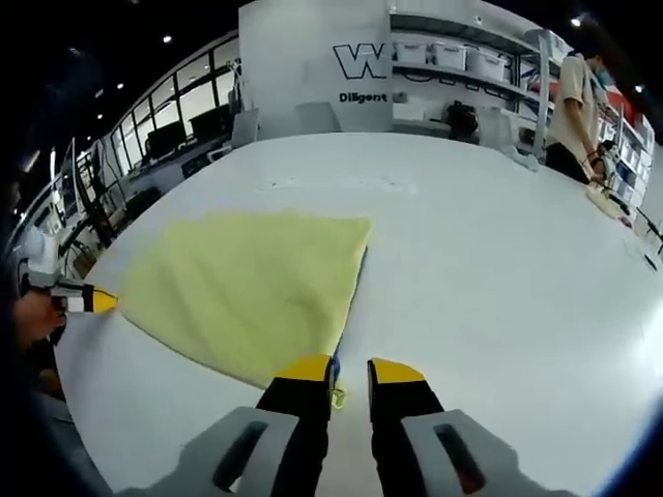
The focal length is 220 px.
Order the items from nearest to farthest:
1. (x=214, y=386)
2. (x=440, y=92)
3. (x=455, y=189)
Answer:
(x=214, y=386) < (x=455, y=189) < (x=440, y=92)

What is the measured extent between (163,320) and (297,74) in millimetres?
2655

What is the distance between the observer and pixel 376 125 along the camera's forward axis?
84.30 inches

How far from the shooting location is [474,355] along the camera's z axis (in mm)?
137

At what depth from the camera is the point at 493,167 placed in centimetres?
48.3

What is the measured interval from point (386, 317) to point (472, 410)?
0.345 ft

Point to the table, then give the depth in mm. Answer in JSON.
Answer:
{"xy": [497, 269], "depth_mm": 200}

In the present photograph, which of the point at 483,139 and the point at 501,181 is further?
the point at 483,139

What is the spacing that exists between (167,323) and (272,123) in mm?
2646

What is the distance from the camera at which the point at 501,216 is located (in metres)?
0.28

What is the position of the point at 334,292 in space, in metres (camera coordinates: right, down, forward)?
(-0.009, 0.028, 0.183)

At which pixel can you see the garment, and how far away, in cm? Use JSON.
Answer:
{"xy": [249, 285], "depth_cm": 19.9}

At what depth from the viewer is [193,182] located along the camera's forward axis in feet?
1.80

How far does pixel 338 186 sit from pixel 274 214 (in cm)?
13.1

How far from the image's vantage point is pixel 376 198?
32.9 centimetres

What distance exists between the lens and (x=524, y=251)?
0.22 m

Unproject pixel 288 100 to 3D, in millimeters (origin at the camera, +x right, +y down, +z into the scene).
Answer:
(-639, -1798, 1944)

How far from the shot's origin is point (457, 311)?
17.0cm

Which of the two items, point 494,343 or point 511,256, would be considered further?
point 511,256
